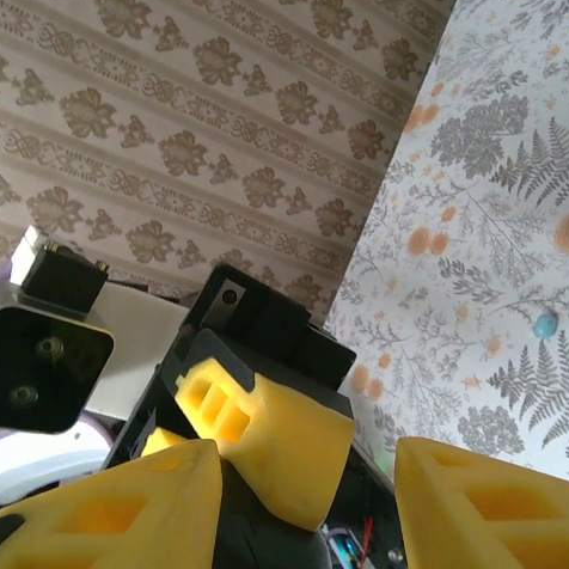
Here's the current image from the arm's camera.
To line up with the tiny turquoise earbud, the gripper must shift right.
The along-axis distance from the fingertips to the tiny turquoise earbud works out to 11 in.
